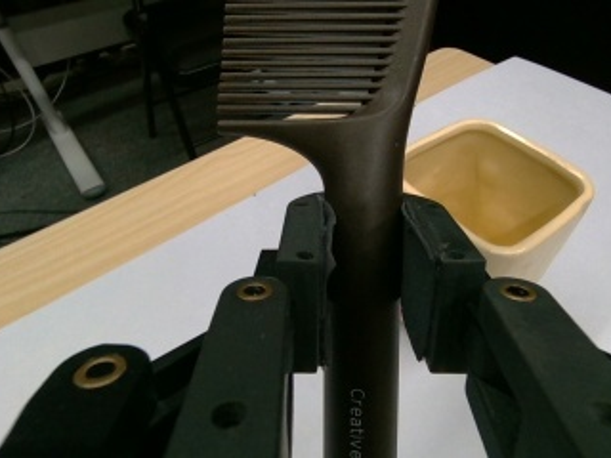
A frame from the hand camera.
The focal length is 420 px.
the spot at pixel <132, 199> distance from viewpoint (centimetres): 38.8
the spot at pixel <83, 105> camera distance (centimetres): 165.9
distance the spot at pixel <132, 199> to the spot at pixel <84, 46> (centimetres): 129.1
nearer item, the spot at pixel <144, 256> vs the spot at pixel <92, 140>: spot at pixel <144, 256>
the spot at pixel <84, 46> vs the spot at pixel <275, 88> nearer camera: spot at pixel <275, 88>
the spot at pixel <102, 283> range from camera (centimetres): 30.0
